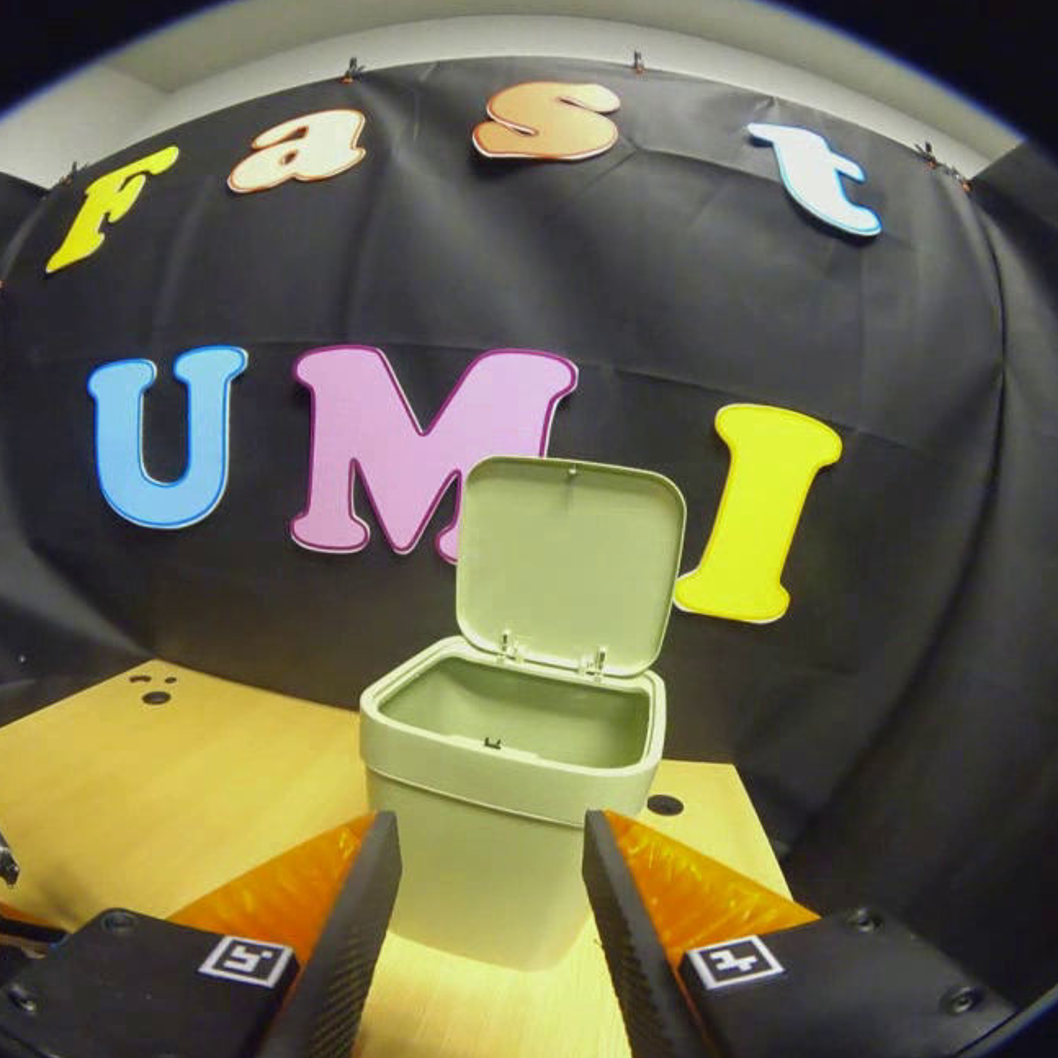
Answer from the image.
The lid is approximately 0.192 metres in width.
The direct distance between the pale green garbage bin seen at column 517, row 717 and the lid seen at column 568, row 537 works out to 0.211 metres.
